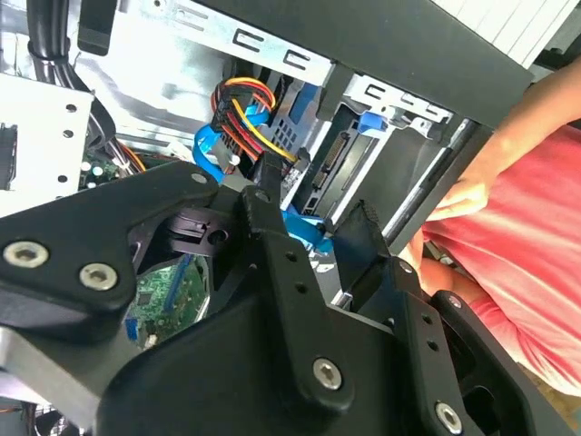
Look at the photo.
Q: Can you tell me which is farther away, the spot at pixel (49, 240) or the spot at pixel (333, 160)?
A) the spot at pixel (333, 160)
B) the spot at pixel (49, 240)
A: A)
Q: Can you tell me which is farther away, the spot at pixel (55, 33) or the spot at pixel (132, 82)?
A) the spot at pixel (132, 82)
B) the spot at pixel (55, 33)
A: A)
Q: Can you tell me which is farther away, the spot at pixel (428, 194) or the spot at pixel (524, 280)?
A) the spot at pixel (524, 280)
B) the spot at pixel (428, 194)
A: A)
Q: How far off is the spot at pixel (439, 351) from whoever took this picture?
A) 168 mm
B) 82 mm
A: B)
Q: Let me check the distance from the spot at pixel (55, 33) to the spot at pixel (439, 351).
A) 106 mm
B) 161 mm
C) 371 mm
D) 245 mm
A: B)
